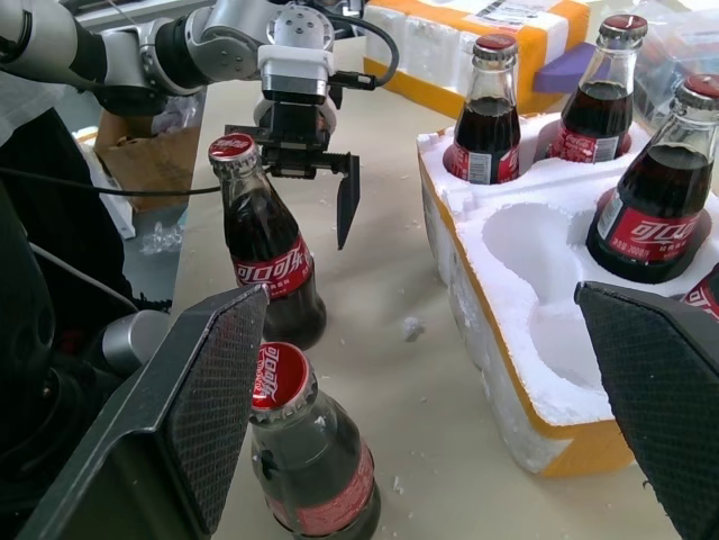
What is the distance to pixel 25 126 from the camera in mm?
712

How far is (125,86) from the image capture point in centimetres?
40.0

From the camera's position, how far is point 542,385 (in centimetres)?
20.9

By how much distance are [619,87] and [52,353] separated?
1.497 ft

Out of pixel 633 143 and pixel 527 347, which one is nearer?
pixel 527 347

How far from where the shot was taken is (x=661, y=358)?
0.072m

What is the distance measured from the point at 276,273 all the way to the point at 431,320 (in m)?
0.138

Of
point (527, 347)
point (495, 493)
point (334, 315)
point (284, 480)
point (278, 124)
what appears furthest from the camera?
point (334, 315)

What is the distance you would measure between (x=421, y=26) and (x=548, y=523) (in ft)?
1.669

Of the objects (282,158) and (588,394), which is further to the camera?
(282,158)

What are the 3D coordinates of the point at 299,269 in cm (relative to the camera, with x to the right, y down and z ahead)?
(-3.8, 0.1, 29.6)

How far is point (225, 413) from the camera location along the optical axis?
0.074 m

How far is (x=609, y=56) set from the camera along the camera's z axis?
286 millimetres

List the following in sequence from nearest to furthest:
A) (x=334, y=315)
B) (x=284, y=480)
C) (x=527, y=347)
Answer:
(x=284, y=480) < (x=527, y=347) < (x=334, y=315)

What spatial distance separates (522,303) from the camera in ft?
0.798

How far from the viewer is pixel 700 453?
0.211ft

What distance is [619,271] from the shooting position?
0.280 meters

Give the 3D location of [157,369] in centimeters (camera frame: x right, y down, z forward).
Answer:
(-2.9, 1.5, 6.4)

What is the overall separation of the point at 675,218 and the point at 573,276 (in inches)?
2.57

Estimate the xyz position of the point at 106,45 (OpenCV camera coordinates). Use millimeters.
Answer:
(-225, -199, 391)

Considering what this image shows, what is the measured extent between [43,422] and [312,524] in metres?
0.285

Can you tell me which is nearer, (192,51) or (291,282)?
(291,282)
